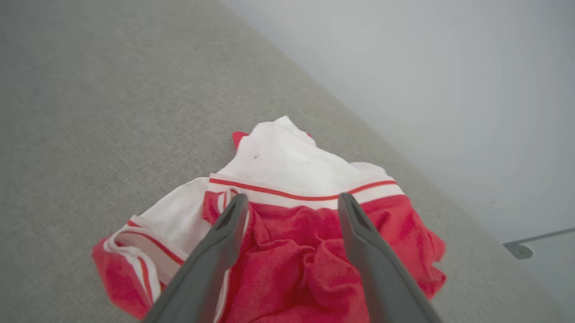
- depth offset the spot at (452, 15) relative to the spot at (79, 293): 0.147 meters.
- the spot at (260, 68) rearward offset from the spot at (218, 179): 0.124 meters.
- measured depth of the garment at (291, 250): 0.144 meters.
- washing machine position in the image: Can't see any washing machine.
